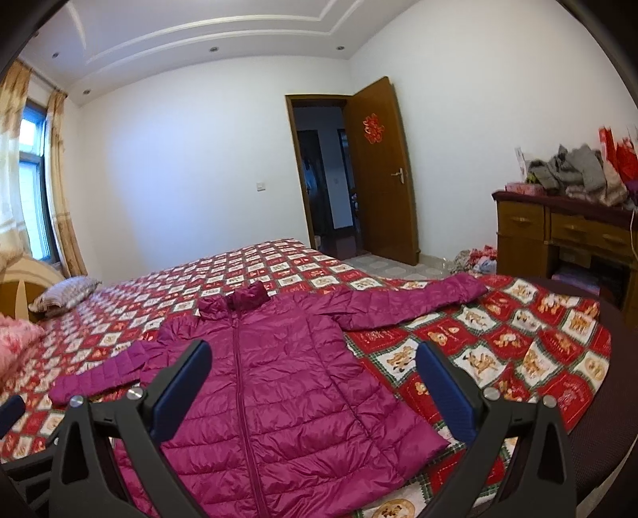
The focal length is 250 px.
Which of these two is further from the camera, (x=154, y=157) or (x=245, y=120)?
(x=245, y=120)

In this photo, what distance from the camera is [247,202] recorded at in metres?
2.468

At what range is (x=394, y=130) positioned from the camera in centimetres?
209.0

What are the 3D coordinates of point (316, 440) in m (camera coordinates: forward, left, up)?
(0.263, -0.005, -0.218)

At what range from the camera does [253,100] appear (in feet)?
7.171

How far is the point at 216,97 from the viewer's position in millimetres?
2030

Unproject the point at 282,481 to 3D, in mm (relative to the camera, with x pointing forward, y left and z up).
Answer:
(210, 34, -249)

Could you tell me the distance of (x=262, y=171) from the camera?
2448 millimetres

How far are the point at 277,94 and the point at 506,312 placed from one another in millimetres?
2945

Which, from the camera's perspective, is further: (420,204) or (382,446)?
(420,204)

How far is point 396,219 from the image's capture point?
2550 millimetres

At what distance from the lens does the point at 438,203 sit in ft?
6.607

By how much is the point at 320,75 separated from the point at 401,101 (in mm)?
1175

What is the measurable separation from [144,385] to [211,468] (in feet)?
0.812

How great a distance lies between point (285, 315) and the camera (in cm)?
57.0

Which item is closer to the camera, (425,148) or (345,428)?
(345,428)

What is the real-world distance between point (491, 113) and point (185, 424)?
2.186 metres
